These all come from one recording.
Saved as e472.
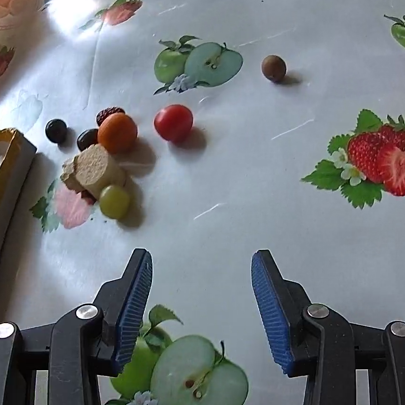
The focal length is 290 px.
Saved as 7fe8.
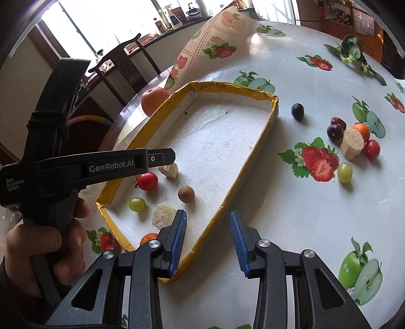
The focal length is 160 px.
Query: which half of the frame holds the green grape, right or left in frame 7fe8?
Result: Left
